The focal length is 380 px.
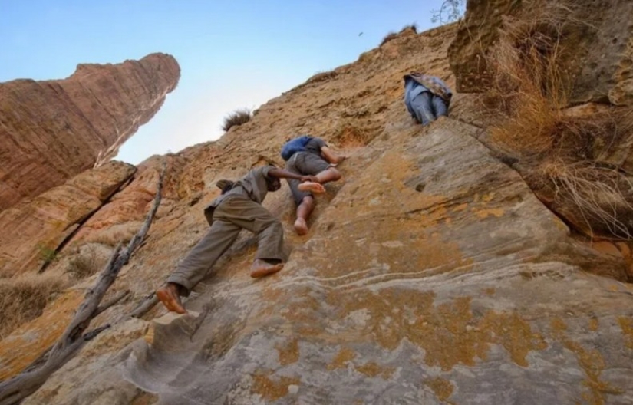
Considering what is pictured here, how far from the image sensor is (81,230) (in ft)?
34.3

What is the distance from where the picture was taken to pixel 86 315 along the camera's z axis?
13.0 feet

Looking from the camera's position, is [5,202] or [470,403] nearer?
[470,403]

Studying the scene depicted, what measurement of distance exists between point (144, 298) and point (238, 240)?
1.21m

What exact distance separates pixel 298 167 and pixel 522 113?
8.43ft

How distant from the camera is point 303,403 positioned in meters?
2.00

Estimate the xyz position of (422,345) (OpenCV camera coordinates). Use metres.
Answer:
(0.61, 0.82, 2.16)

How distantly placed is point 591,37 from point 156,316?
4.63m

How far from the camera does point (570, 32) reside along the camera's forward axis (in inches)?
128

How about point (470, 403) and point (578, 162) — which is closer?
point (470, 403)

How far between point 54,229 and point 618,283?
497 inches

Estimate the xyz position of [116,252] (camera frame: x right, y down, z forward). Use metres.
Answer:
(-2.45, 0.61, 4.58)

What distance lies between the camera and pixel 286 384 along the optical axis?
6.91 feet

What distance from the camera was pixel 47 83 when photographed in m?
17.3

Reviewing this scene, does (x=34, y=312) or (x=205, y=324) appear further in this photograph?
(x=34, y=312)

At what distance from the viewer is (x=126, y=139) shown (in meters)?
25.2

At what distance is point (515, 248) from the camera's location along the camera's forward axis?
2471 millimetres

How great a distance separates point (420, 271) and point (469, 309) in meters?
0.45

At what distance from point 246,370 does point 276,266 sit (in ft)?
3.58

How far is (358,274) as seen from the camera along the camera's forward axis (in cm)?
281

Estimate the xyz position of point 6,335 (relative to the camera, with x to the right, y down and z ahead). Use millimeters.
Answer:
(-4524, 1943, 5477)

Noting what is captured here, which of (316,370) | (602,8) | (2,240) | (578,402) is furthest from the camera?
(2,240)

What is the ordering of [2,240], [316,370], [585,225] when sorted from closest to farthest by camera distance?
[316,370] < [585,225] < [2,240]
